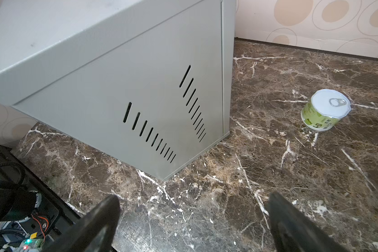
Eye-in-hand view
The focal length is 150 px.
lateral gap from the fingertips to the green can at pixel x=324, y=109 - Right 30.0 centimetres.
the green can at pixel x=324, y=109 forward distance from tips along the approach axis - 24.7 centimetres.
